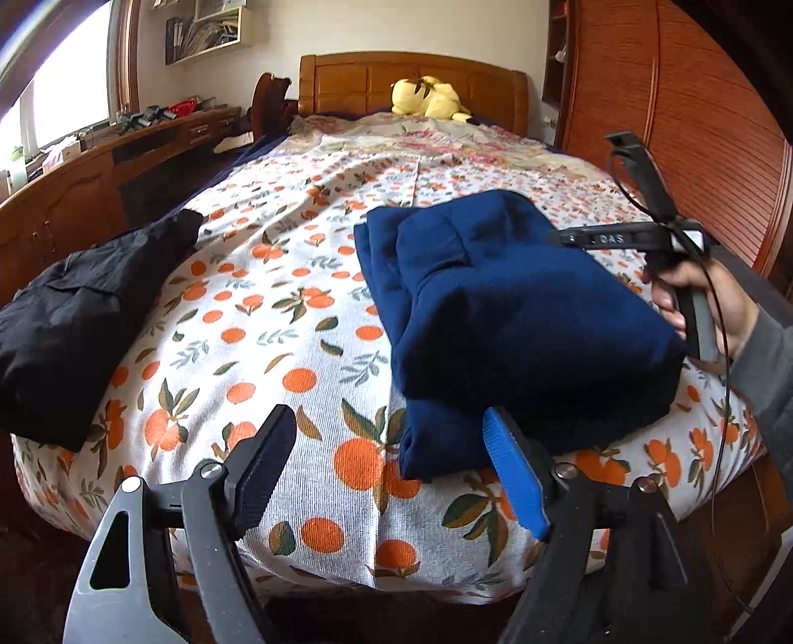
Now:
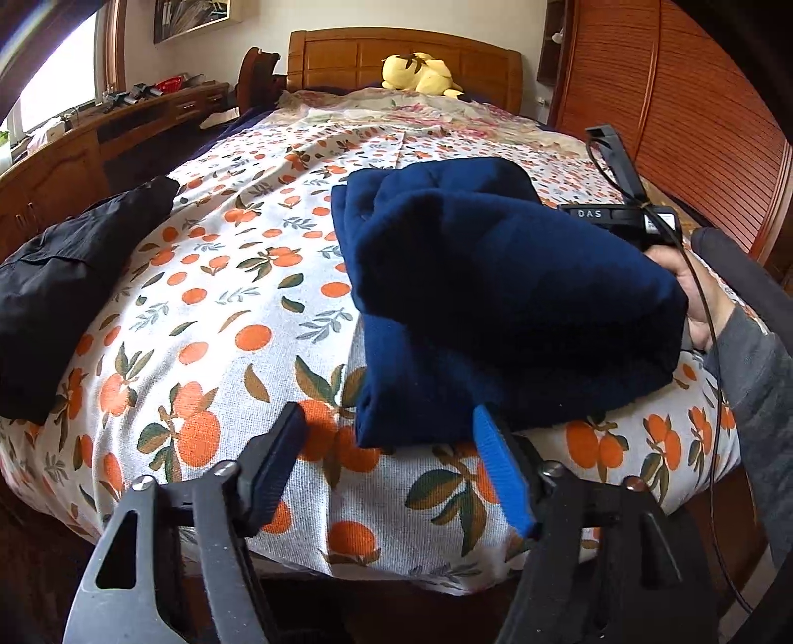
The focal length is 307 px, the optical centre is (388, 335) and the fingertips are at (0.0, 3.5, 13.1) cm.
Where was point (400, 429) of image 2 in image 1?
[437, 463]
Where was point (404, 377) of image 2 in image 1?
[438, 417]
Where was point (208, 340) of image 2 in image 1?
[254, 381]
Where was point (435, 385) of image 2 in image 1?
[465, 423]
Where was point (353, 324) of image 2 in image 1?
[389, 367]
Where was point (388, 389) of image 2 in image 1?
[425, 428]
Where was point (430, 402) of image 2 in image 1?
[462, 439]
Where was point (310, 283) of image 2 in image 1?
[344, 326]
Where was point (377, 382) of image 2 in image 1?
[416, 422]
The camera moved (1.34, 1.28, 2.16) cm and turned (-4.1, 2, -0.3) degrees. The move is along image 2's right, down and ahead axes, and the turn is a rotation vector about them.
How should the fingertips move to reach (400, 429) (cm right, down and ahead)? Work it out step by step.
Same point in image 1: (437, 463)
Lens distortion: too large to triangulate
Depth ~ 11.5 cm
Right of the camera = (x - centre x) * depth / focal length = (400 - 388) * 11.5 / 307 = 0.4 cm
Down from the camera = (y - centre y) * depth / focal length = (429 - 335) * 11.5 / 307 = 3.5 cm
Offset = (right, down, depth) - fingertips = (0.4, 3.5, 11.5) - (0.0, 3.5, 13.1) = (0.4, 0.0, -1.6) cm
If I closed now, would that point be between the fingertips? yes
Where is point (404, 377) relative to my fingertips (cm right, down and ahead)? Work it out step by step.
Same point in image 1: (438, 417)
Lens distortion: too large to triangulate
Depth ~ 11.9 cm
Right of the camera = (x - centre x) * depth / focal length = (404 - 388) * 11.9 / 307 = 0.6 cm
Down from the camera = (y - centre y) * depth / focal length = (377 - 335) * 11.9 / 307 = 1.6 cm
Offset = (right, down, depth) - fingertips = (0.6, 1.6, 11.9) - (0.0, 3.5, 13.1) = (0.6, -1.9, -1.2) cm
If I closed now, would that point be between the fingertips? no
